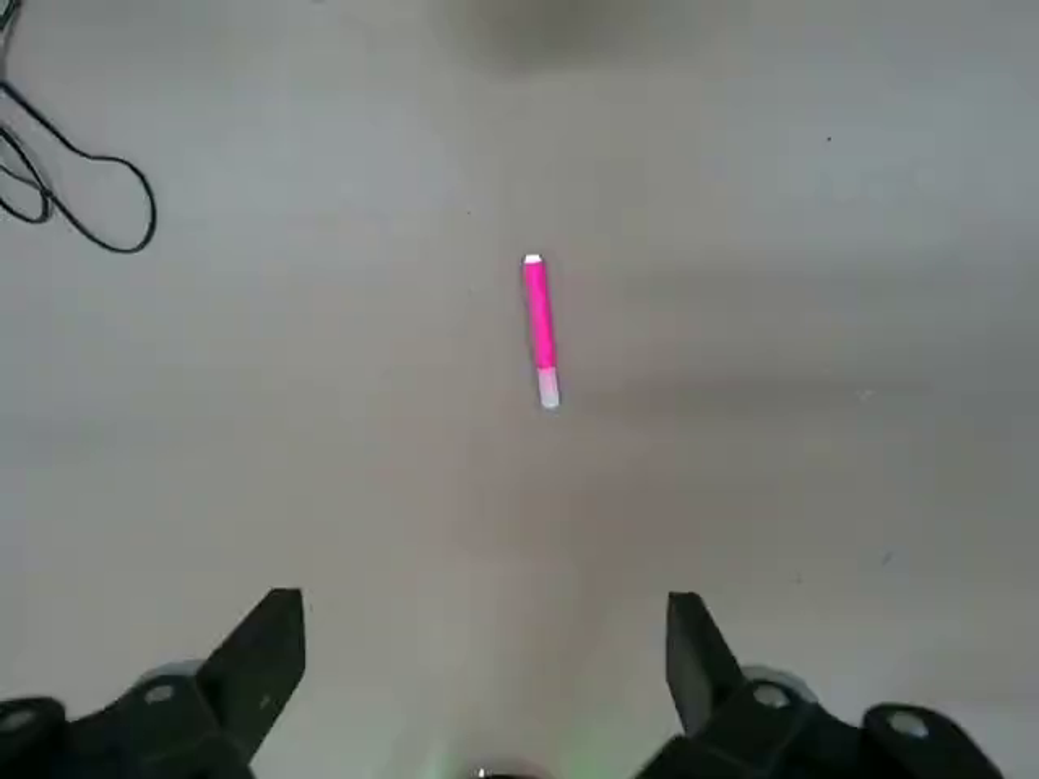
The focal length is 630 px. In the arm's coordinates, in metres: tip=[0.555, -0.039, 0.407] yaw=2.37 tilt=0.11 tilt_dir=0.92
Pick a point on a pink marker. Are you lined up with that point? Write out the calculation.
Pink marker: at (536, 276)
Where the gripper would land: (514, 345)
Gap right in the picture ≈ 0.020 m
Gap up in the picture ≈ 0.060 m
Picture right, in the arm's axes = (cos(yaw), sin(yaw)) = (cos(2.37), sin(2.37)) = (-0.717, 0.697)
Picture up, in the arm's axes = (-sin(yaw), cos(yaw)) = (-0.697, -0.717)
Move = gap right × picture right + gap up × picture up = 0.020 × (-0.717, 0.697) + 0.060 × (-0.697, -0.717) = (-0.056, -0.029) m
Target = tip + move = (0.555, -0.039) + (-0.056, -0.029) = (0.499, -0.068) m
Length of the move = √((-0.056)² + (-0.029)²) = 0.063 m
Lined up (within 0.02 m)? 0.063 ≥ 0.02, so no
